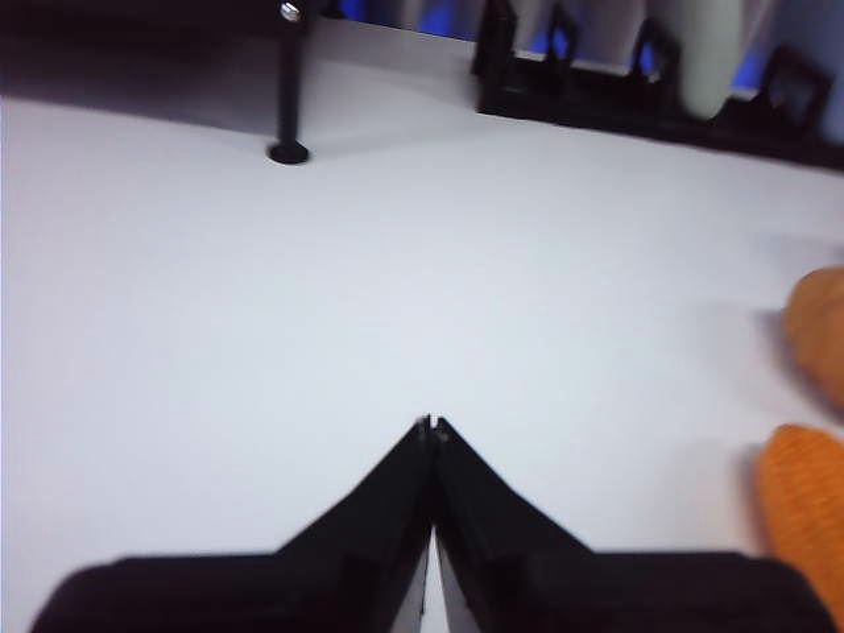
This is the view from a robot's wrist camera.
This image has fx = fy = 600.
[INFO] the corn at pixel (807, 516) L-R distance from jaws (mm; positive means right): 132
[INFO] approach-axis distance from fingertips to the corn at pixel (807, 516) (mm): 58
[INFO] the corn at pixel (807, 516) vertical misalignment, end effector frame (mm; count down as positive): 68
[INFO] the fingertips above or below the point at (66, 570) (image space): above
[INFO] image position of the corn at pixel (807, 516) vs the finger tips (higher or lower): lower
